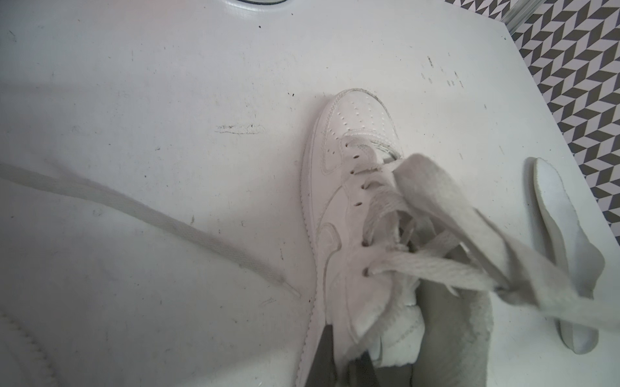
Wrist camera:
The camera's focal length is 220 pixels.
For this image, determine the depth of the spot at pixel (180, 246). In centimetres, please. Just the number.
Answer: 16.1
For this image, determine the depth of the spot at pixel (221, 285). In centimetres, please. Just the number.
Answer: 15.9
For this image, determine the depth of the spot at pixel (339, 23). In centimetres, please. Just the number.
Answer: 31.4
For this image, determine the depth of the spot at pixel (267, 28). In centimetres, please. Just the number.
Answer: 26.6
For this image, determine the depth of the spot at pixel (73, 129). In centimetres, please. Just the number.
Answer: 17.1
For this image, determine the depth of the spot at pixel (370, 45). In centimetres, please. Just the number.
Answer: 31.9
